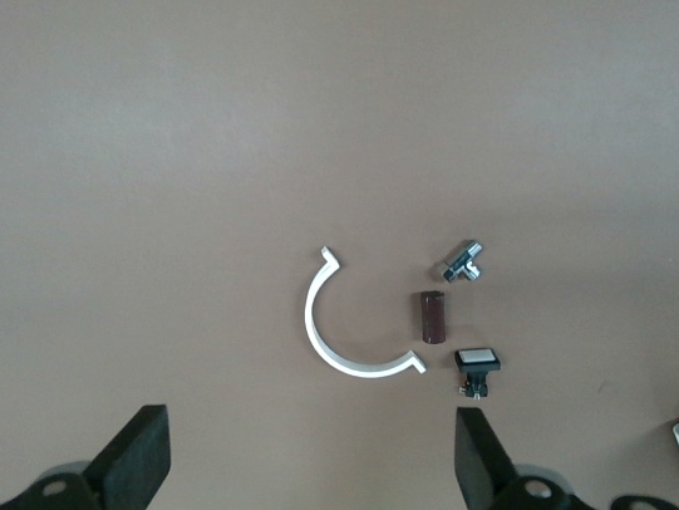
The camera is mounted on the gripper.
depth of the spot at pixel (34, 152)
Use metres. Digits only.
0.583
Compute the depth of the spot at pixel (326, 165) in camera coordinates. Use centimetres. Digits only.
58.5
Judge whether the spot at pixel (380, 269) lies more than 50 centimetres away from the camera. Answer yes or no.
yes
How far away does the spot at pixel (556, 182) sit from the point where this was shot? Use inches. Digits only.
23.2
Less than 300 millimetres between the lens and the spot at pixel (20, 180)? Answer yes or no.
no
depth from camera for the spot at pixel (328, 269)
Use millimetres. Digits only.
594
